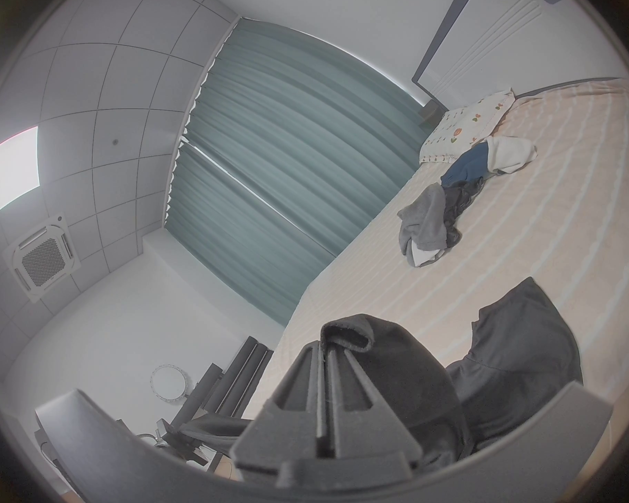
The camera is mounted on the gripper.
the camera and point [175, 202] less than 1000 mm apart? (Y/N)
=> N
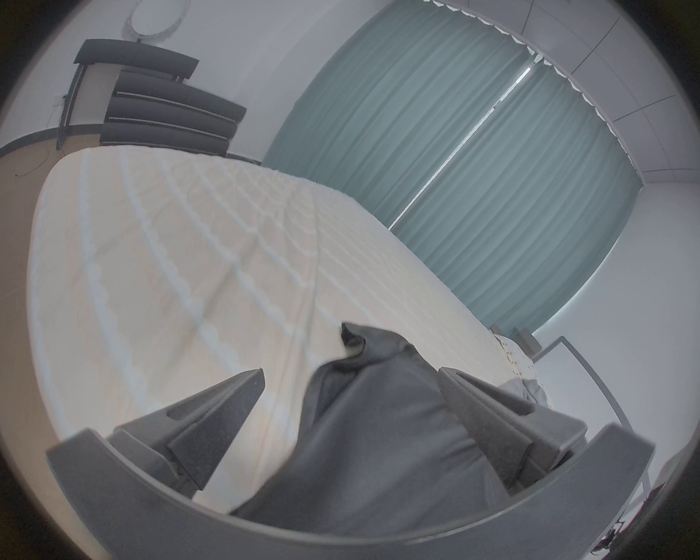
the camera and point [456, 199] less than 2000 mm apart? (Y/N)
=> Y
